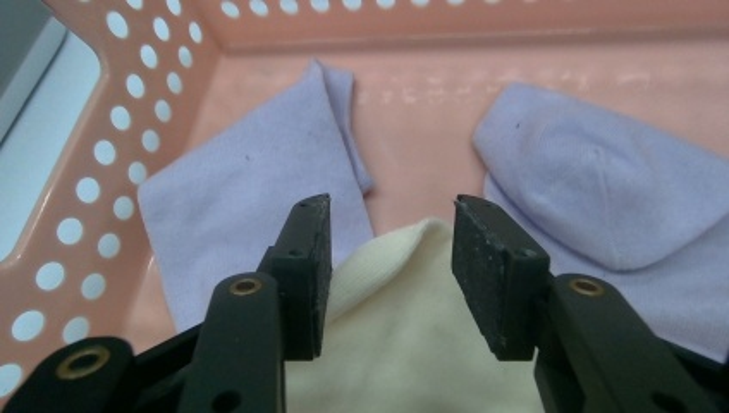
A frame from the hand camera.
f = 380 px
Relative to the camera, the point at (630, 169) sits at a depth of 11.8 centimeters.
The estimated depth of the point at (159, 43) from the camera is 15.5 centimeters.
From the lens, the point at (712, 159) is about 11.7 centimeters away.
The distance separating the point at (712, 159) and the point at (681, 114) is roughly 3.0 centimeters.
The point at (533, 36) has a depth from the camera of 16.3 centimeters.
The point at (305, 38) has a depth from the camera of 18.5 centimeters.
The vector from the point at (492, 100) to the point at (305, 38) has a length of 9.6 centimeters.
